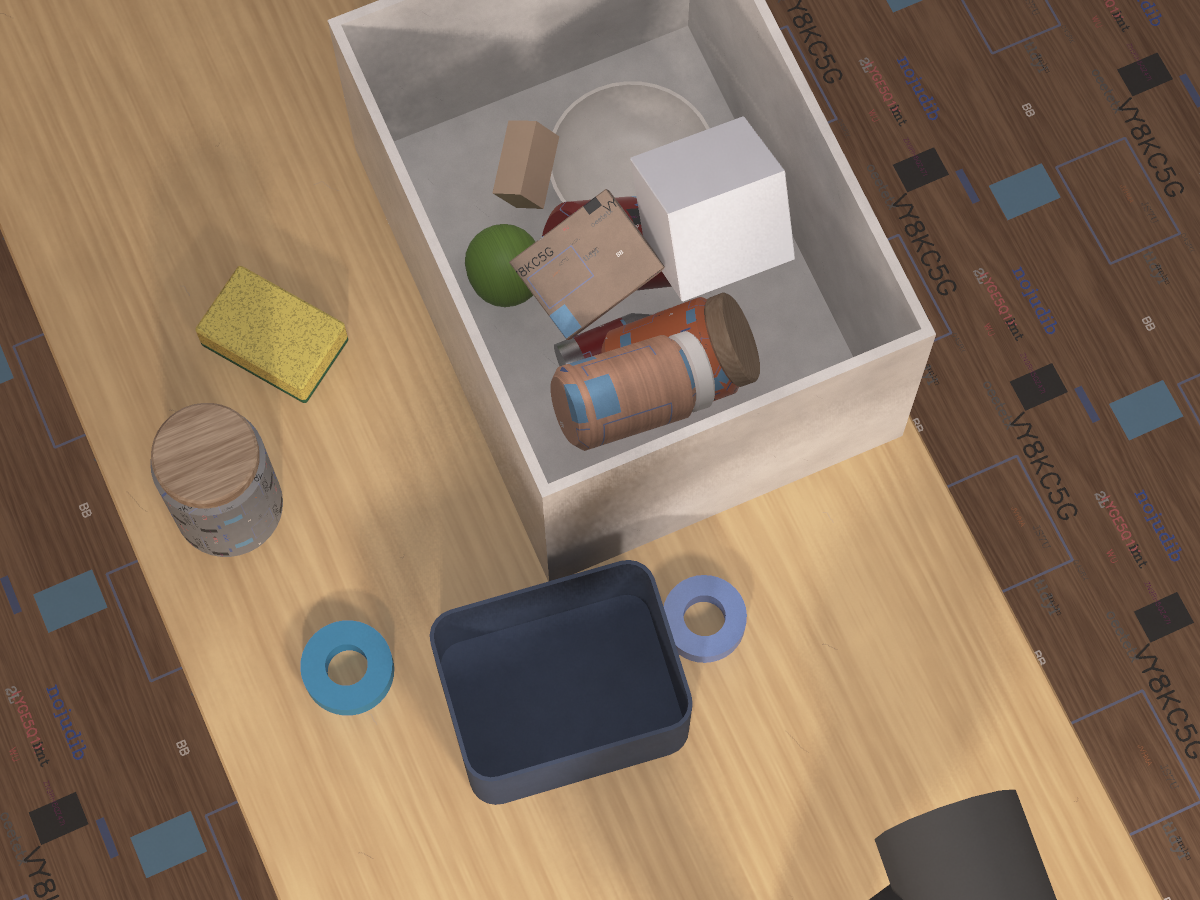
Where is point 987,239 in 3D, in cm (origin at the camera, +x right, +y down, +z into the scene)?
(46.3, -25.2, 308.6)

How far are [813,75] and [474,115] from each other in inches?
44.45

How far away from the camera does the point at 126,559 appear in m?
2.963

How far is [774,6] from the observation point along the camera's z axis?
125.46 inches

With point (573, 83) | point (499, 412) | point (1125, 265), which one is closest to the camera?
point (499, 412)

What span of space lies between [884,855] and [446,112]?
0.916 metres

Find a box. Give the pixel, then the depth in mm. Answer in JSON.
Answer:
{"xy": [587, 264], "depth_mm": 1871}

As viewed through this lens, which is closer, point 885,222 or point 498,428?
point 498,428

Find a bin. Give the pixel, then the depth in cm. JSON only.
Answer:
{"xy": [562, 681], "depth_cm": 195.3}

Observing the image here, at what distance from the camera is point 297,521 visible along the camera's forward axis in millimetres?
1997

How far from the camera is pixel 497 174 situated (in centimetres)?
201.7

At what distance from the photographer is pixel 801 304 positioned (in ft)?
6.725

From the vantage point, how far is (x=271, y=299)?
2.020 metres

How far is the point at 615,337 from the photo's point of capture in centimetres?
193.8

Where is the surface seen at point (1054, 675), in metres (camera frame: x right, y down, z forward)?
(0.513, 0.255, 2.916)

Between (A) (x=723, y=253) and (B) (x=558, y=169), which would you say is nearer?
(A) (x=723, y=253)

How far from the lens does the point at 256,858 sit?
2.853 metres

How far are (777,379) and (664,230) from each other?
23.7 cm

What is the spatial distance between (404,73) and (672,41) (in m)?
0.250
